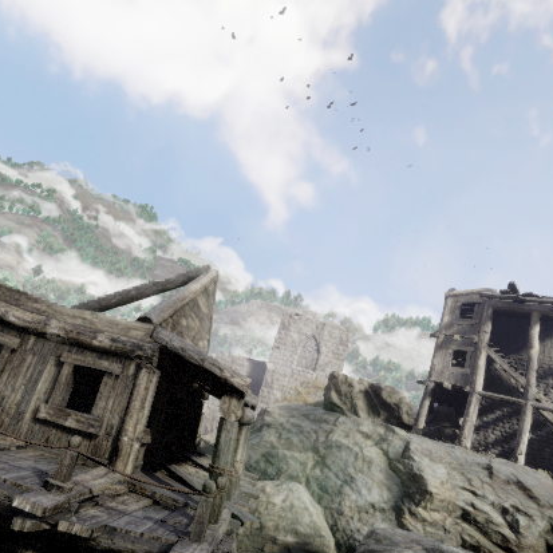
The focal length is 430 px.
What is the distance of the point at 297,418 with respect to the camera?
2118cm

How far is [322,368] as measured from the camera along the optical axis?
114ft

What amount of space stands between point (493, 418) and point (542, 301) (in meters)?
6.65

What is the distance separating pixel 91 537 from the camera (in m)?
5.51

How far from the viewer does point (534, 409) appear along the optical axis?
22.1m

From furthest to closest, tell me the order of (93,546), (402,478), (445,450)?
1. (445,450)
2. (402,478)
3. (93,546)

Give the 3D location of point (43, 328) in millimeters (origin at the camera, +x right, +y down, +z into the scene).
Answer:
(-5131, 1197, 9325)

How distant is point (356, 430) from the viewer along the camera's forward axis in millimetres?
18642

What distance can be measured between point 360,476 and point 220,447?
33.9 ft

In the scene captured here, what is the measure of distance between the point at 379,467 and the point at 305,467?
319 cm

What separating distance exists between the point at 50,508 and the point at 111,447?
9.88 ft

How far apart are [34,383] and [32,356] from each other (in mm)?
599

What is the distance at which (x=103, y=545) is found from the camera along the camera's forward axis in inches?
228

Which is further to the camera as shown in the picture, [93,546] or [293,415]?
[293,415]

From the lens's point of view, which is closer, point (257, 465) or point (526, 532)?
point (526, 532)

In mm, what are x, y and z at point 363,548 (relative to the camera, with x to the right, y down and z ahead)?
(2146, 6783, 10404)

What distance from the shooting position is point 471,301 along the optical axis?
24217mm

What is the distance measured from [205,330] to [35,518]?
9852 millimetres

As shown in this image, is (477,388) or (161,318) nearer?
(161,318)

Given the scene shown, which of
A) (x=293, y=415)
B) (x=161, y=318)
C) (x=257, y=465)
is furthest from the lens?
(x=293, y=415)

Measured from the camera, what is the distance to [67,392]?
356 inches

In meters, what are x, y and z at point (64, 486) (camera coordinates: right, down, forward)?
(-3.16, 3.17, 6.25)

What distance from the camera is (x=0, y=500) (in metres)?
6.02
